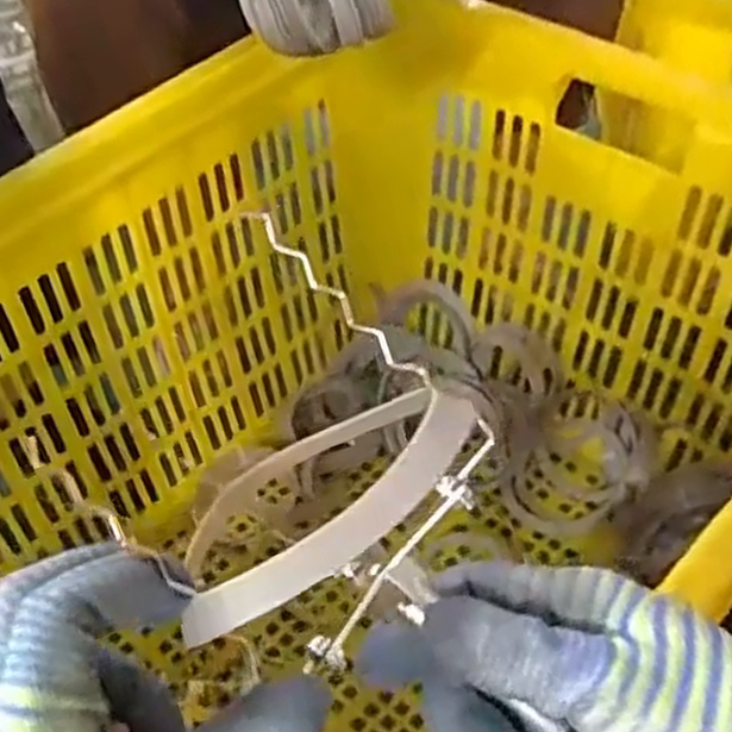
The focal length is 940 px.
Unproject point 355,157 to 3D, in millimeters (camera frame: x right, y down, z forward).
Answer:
(-14, -216, 1052)

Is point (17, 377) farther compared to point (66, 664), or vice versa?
point (17, 377)

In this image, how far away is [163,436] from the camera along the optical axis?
0.964 meters

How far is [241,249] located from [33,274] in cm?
23.5

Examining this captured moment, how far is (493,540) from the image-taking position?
0.985 meters

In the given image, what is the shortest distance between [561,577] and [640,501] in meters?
0.724

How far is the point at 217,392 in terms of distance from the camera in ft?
3.288

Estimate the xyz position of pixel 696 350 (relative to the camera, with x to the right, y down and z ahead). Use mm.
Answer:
(309, -10, 917)

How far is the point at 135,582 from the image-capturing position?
240mm

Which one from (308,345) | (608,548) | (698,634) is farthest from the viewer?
(308,345)

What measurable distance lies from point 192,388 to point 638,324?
45.0 cm

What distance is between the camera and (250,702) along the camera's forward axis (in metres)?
0.241

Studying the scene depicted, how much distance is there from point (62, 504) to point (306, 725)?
0.702 metres

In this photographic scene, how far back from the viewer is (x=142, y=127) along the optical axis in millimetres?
809

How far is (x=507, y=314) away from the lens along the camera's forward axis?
1054 mm

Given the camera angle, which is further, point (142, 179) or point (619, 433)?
point (619, 433)

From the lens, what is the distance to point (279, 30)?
658mm

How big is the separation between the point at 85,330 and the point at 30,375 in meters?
0.064

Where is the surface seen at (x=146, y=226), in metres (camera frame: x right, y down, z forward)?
(-0.193, -0.119, 0.844)

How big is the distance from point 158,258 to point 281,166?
16.5 centimetres

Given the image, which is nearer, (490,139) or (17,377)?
(17,377)

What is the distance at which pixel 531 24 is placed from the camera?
88.9cm

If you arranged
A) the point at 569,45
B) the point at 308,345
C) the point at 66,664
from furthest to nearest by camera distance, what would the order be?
the point at 308,345, the point at 569,45, the point at 66,664
